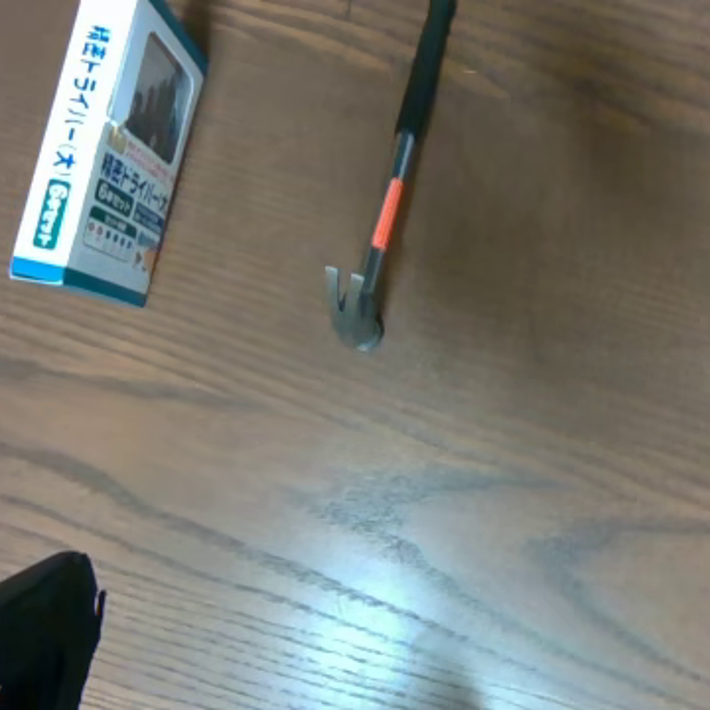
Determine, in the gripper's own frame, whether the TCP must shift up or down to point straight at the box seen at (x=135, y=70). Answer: up
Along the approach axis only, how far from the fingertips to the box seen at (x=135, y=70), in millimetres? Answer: 217
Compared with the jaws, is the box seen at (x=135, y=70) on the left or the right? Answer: left
